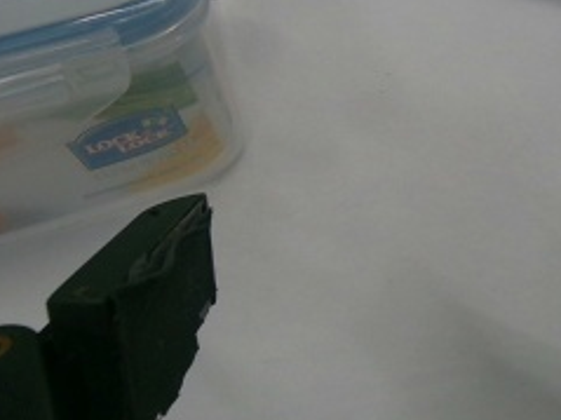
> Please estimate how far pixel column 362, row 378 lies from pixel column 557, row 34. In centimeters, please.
Approximately 14.6 centimeters.
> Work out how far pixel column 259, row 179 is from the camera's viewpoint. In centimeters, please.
Approximately 17.2 centimeters.
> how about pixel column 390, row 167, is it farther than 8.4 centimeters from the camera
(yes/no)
Yes.
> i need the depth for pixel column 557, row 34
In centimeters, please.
Approximately 17.7 centimeters.
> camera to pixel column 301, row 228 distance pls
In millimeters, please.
Approximately 159 millimeters.
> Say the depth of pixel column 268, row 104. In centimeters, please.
Approximately 18.8 centimeters.
